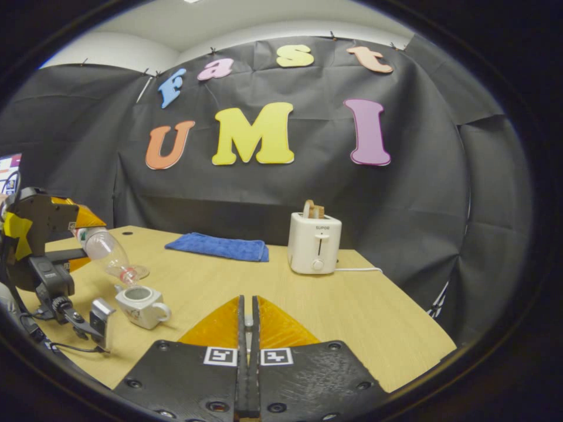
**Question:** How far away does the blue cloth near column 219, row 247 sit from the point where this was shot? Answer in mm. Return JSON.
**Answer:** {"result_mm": 601}

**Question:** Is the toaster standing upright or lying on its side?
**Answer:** The toaster is standing upright on the table.

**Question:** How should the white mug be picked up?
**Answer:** Gently, by its handle, keeping it upright.

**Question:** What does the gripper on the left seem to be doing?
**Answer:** It seems to be holding a clear container tilted over a white mug, as if pouring into it.

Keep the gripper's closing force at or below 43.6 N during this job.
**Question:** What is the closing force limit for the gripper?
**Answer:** The gripper's closing force limit is 43.6 N.

